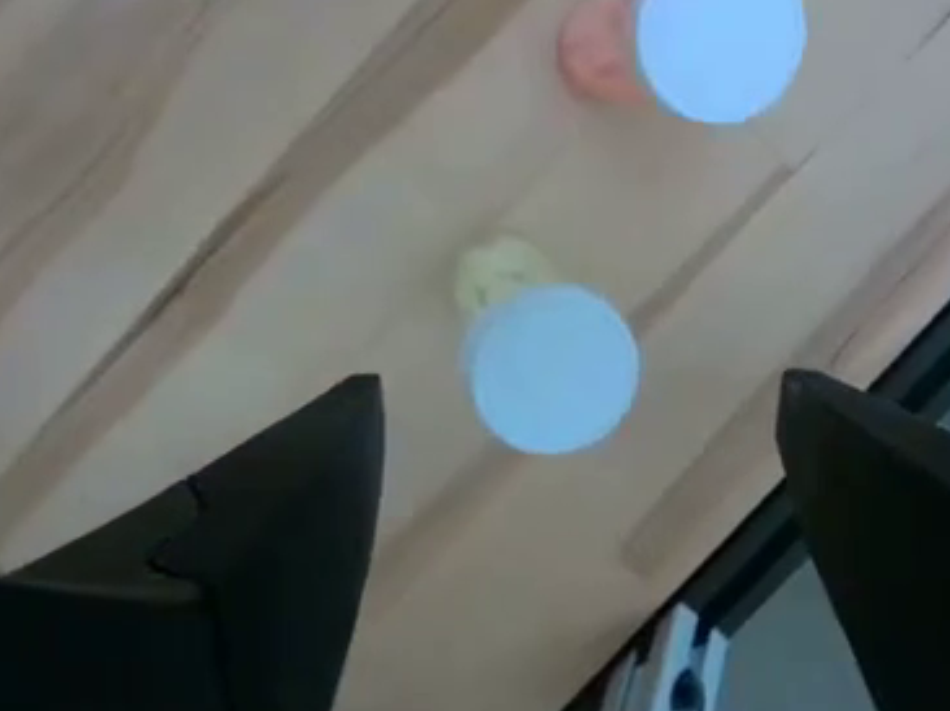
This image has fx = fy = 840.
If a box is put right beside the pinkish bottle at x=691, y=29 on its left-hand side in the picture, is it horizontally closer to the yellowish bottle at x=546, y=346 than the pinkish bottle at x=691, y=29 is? yes
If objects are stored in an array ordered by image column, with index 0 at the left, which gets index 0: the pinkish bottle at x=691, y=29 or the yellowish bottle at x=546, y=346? the yellowish bottle
